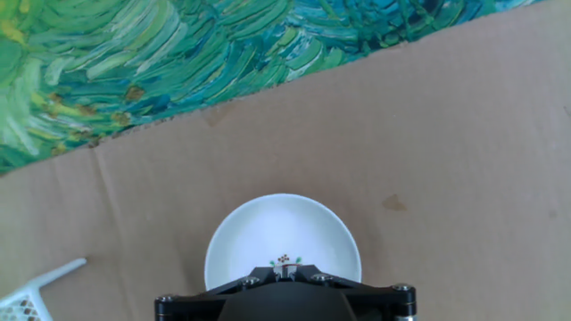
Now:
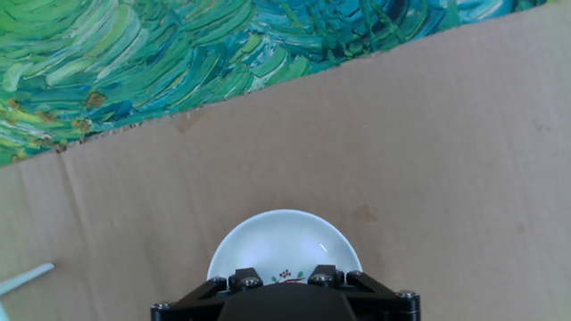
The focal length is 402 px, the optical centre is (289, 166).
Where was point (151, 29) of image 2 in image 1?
[189, 23]
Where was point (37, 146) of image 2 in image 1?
[77, 139]
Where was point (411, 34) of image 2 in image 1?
[448, 25]
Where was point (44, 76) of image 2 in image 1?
[84, 70]
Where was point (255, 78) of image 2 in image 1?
[290, 71]
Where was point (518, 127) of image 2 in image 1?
[560, 118]
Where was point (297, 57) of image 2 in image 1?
[332, 49]
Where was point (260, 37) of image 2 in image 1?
[296, 30]
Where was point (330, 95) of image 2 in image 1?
[367, 87]
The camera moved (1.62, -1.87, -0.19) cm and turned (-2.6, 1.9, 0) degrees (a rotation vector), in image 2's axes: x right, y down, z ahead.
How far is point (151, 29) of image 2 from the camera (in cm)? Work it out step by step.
Same point in image 1: (189, 23)
Lens distortion: small
With the camera's turn undone = (189, 23) rotated by (2.6, -1.9, 0) degrees = (173, 1)
Shift in y = 1 - 29 = -28 px
Pixels from centre = 1 - 166 = -165 px
Depth = (focal length × move down - pixels from centre × move ahead) / shift = (402 × (-1.87) - (-165) × (-0.19)) / (-28) = (-751.74 - 31.35) / (-28) = -783.09 / (-28) = 28.0 cm
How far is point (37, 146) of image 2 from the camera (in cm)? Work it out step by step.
Same point in image 1: (77, 139)
Lens distortion: small
With the camera's turn undone = (77, 139) rotated by (2.6, -1.9, 0) degrees = (59, 120)
Shift in y = 120 - 146 = -26 px
Pixels from centre = 120 - 166 = -46 px
Depth = (focal length × move down - pixels from centre × move ahead) / shift = (402 × (-1.87) - (-46) × (-0.19)) / (-26) = (-751.74 - 8.74) / (-26) = -760.48 / (-26) = 29.2 cm
